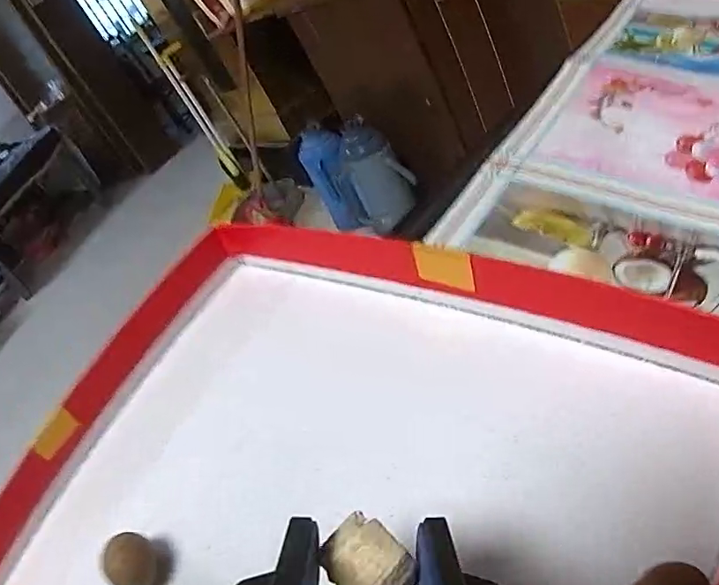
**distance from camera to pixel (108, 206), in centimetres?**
348.9

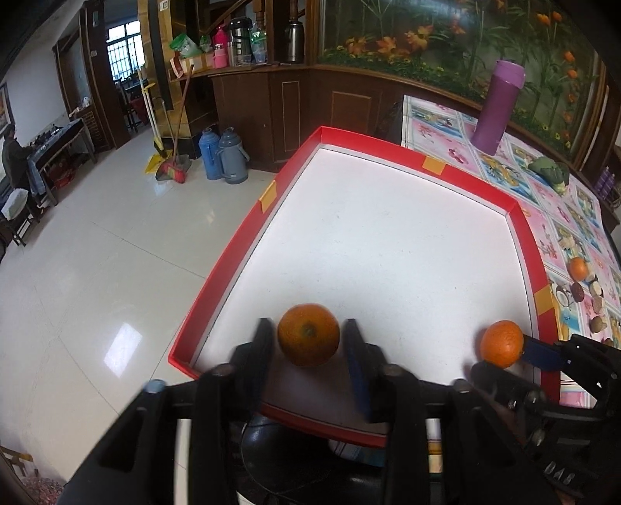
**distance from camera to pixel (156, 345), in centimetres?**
87.2

